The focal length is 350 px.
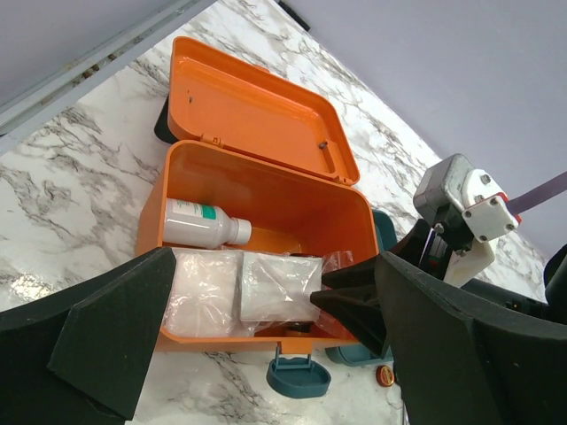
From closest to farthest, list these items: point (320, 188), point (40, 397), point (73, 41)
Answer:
1. point (40, 397)
2. point (320, 188)
3. point (73, 41)

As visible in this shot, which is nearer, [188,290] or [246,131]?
[188,290]

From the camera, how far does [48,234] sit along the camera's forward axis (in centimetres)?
31.0

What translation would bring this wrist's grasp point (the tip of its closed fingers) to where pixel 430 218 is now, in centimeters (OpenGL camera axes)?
(9.0, 1.8, -5.2)

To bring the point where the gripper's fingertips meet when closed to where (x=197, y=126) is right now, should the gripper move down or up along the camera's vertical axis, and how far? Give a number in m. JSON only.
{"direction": "up", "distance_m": 0.106}

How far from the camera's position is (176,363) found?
326mm

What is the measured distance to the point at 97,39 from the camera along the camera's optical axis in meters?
0.446

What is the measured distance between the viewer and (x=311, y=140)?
1.436 feet

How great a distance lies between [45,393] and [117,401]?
3.4 centimetres

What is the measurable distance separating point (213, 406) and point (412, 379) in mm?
282

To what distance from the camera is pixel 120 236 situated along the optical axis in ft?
1.128

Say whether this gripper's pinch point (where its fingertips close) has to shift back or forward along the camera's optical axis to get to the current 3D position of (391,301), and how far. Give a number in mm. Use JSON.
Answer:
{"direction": "back", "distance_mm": 24}

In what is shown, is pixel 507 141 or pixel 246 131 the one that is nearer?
pixel 246 131

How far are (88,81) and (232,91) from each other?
0.568 feet

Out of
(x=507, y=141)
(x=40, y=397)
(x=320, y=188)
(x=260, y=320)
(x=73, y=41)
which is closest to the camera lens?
(x=40, y=397)

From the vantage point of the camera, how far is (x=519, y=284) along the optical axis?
2.510ft

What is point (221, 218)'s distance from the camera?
14.18 inches

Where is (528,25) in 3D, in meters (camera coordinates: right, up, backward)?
(0.407, 0.321, -0.576)

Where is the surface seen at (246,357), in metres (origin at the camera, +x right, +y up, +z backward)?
(-0.041, -0.149, -0.365)

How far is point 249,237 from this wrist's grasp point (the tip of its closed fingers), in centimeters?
23.4

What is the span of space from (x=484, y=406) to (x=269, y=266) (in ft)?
0.946

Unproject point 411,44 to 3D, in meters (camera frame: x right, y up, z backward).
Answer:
(0.242, 0.331, -0.661)

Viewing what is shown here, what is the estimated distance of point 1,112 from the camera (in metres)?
0.350

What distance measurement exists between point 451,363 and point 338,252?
11.12 inches

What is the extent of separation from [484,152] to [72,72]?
0.787 meters

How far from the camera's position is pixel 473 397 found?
0.071m
